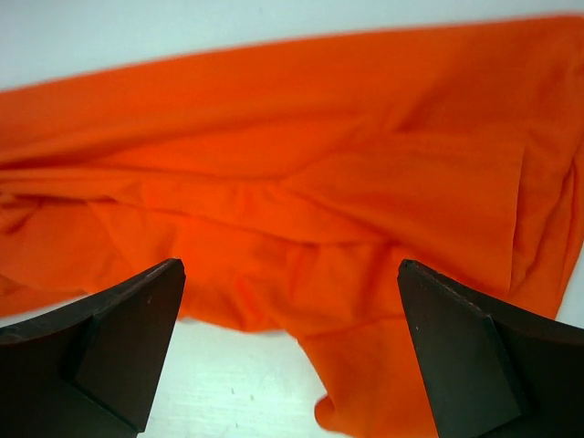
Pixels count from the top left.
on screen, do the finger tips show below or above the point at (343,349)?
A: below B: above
B
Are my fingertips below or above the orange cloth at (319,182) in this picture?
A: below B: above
A
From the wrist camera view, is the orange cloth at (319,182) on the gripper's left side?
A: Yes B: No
B
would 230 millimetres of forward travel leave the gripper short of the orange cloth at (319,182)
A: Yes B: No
B
